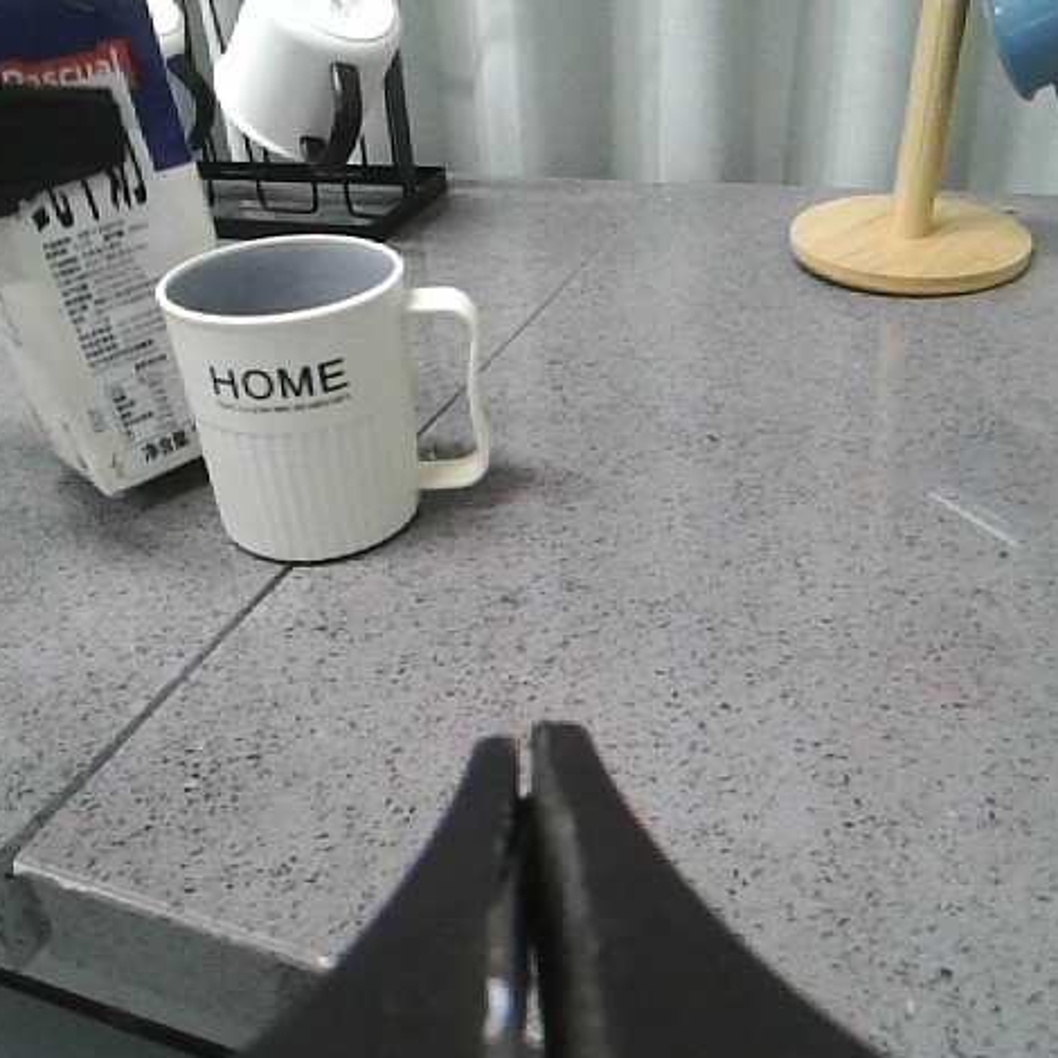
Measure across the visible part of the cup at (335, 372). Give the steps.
Actual size ≈ 11.5 cm
Endpoints: (296, 236), (384, 538)
Size in pixels = √((384 − 296)² + (538 − 236)²) = 315 px
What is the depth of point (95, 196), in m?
0.381
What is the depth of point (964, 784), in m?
0.284
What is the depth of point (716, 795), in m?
0.287
